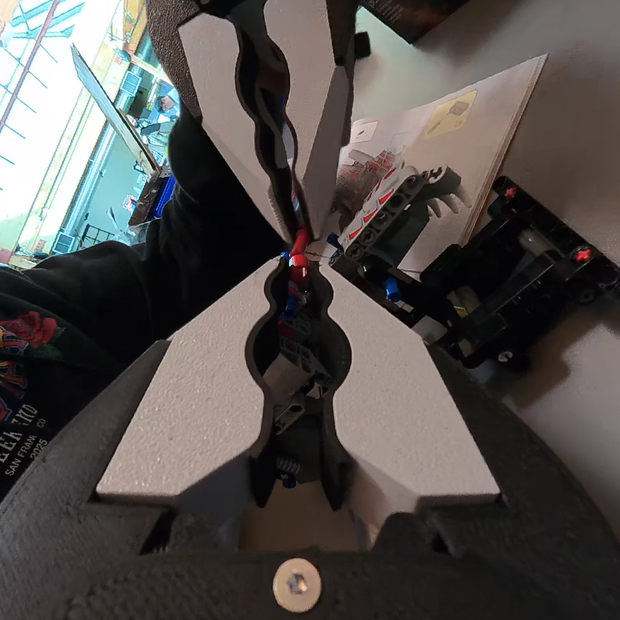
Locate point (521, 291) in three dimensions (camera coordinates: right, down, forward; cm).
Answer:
(7.0, -0.6, 14.0)

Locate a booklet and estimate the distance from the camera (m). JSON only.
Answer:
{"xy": [491, 114], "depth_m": 0.224}

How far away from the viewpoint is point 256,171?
6.38 inches

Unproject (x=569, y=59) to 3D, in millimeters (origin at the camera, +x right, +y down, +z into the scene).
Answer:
(120, -117, 192)

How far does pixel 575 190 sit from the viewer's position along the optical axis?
166 millimetres

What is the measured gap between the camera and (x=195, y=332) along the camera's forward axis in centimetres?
9.6

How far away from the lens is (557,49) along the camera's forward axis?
0.200 meters

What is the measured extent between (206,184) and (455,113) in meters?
0.179

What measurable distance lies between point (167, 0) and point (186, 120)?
4.55 inches

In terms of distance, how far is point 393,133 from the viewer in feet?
1.020

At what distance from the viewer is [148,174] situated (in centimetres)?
144.2

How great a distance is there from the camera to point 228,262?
1.172 ft

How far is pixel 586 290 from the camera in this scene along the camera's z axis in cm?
13.1
